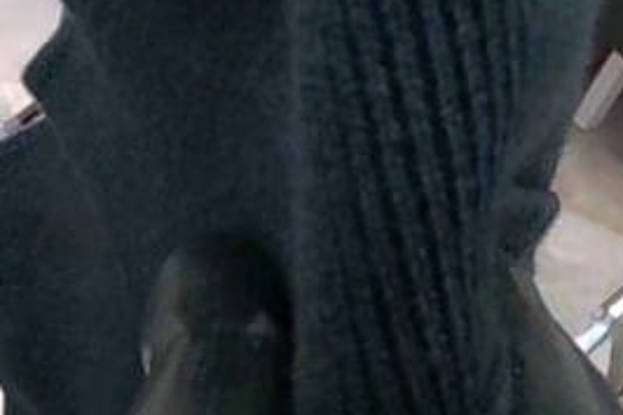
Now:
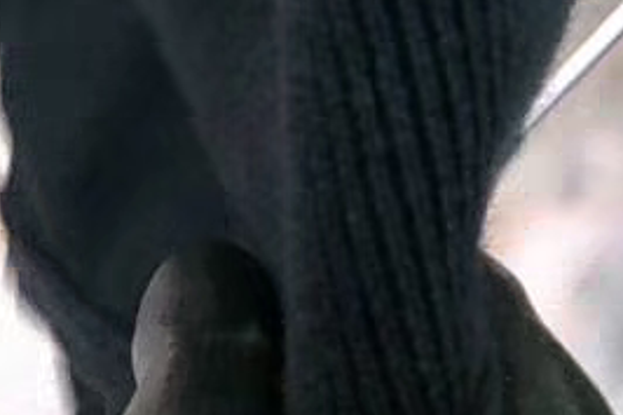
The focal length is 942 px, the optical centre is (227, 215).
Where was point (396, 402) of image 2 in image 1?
on the gripper
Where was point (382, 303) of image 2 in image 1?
on the gripper
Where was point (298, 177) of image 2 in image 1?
on the gripper
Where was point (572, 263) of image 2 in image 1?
out of view
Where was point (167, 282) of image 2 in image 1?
on the gripper
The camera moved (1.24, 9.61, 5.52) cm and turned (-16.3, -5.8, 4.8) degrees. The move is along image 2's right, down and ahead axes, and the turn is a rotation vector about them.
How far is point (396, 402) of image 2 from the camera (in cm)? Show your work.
Same point in image 1: it moves with the camera, so can't triangulate
Depth: about 5.9 cm
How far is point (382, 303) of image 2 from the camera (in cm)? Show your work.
Same point in image 1: it moves with the camera, so can't triangulate
Depth: about 5.7 cm
